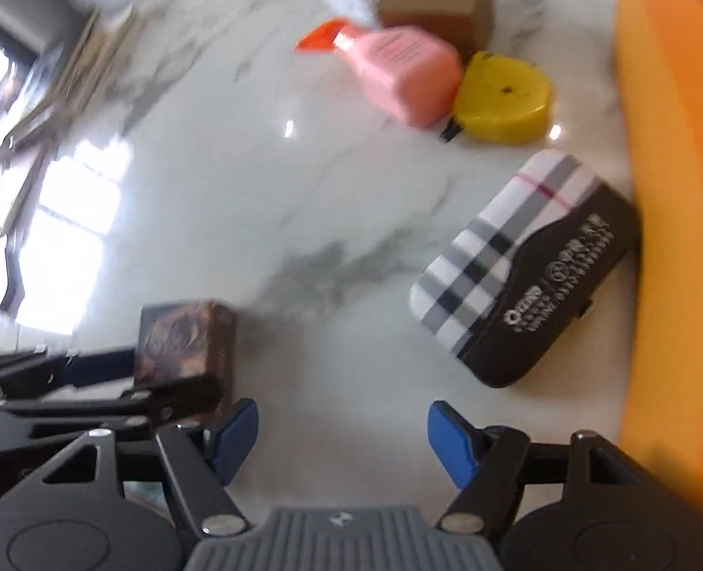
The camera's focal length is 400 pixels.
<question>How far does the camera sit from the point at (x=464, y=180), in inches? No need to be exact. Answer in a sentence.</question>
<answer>The point at (x=464, y=180) sits 8 in from the camera.</answer>
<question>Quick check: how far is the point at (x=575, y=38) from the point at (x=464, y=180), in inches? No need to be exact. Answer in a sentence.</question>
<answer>distance from the point at (x=575, y=38) to the point at (x=464, y=180) is roughly 6 in</answer>
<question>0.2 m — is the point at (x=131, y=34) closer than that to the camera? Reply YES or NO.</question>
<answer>NO</answer>
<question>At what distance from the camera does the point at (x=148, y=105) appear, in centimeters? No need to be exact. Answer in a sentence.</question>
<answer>From the lens, the point at (x=148, y=105) is about 33 cm away.</answer>
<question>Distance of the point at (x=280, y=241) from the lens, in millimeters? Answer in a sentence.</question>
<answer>The camera is separated from the point at (x=280, y=241) by 221 mm.</answer>
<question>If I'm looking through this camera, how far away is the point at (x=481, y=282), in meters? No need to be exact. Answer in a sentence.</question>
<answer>The distance from the camera to the point at (x=481, y=282) is 0.15 m.</answer>
